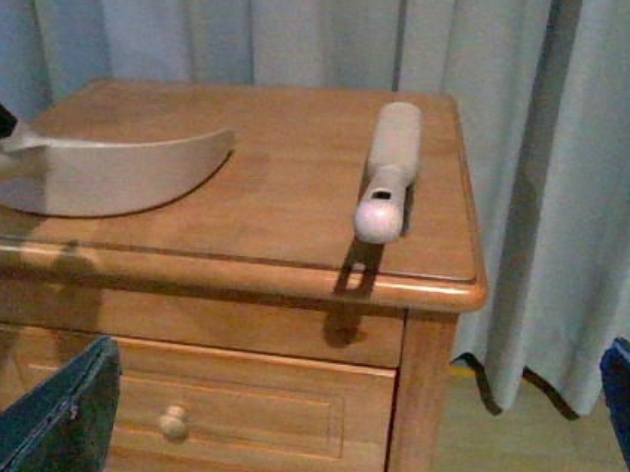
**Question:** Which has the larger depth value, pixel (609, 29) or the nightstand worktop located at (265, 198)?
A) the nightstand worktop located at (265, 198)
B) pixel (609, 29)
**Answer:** B)

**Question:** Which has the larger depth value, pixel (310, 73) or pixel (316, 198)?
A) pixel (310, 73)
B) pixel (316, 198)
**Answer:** A)

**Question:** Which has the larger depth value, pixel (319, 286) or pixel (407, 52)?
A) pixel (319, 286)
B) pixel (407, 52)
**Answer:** B)

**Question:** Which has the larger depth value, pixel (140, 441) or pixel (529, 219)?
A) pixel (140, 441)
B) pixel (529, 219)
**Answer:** B)

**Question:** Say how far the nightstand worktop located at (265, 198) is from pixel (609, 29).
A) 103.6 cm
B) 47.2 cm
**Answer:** B)

